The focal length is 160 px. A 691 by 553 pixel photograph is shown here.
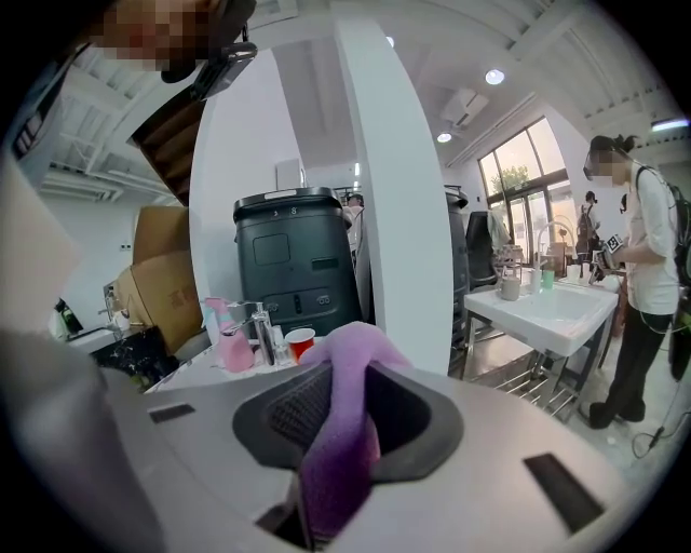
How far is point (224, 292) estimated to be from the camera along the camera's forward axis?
2.399 ft

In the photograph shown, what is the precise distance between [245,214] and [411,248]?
26.61 inches

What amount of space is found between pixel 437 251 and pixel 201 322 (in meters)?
1.15

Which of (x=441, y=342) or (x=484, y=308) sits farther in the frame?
(x=484, y=308)

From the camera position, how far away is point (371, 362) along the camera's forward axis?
10.2 centimetres

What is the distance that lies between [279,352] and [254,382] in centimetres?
35.4

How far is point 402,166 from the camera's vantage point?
1.203 feet

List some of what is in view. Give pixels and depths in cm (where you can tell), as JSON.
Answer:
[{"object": "white sink", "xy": [551, 314]}, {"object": "white pillar", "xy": [394, 194], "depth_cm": 37.9}, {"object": "tap", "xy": [259, 323], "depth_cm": 35.2}, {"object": "pink bottle", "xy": [231, 344], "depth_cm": 33.4}, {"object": "cloth", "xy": [349, 367], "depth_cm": 9.9}, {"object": "dark bin", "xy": [298, 259], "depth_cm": 66.6}]

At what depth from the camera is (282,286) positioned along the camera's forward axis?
66.9cm

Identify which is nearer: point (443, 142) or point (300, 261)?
point (300, 261)

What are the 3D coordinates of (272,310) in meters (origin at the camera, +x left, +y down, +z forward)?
(0.332, 0.127, 0.678)

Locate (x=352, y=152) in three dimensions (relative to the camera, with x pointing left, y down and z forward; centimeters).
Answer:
(-15.6, -439.6, 471.7)

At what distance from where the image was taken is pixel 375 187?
37.6 cm

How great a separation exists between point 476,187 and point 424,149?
6241 mm

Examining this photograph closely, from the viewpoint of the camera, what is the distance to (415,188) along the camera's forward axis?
376mm

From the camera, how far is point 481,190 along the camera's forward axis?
13.371 ft

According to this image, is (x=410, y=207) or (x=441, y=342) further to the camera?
(x=441, y=342)

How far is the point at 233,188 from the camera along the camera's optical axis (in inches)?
32.05
